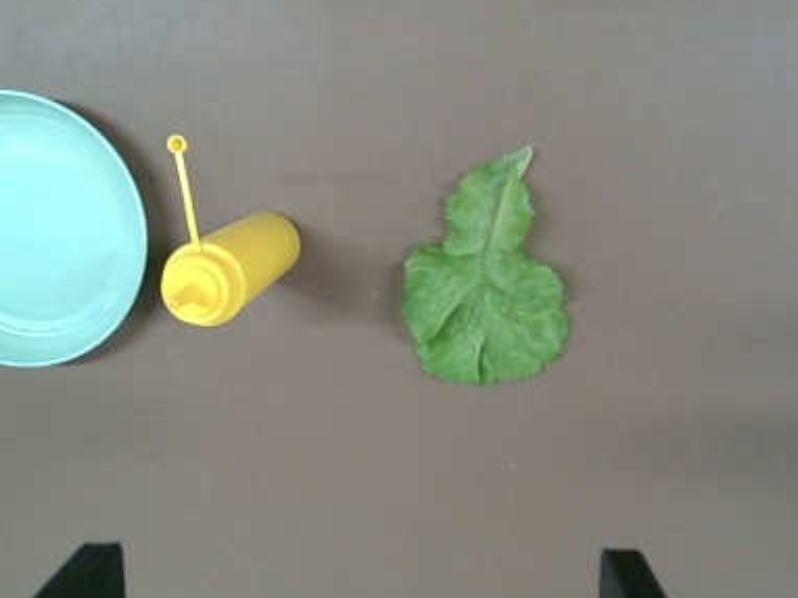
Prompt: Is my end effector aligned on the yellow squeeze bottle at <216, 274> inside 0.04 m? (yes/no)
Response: No.

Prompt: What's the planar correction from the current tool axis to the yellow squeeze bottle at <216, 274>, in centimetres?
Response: 9.8 cm to the left, 2.7 cm up.

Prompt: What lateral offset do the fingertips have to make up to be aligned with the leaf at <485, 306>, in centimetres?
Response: 5.9 cm to the right.

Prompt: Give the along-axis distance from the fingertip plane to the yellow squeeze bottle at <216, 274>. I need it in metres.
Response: About 0.276 m.

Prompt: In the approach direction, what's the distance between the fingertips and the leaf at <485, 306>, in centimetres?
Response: About 40.7 cm.

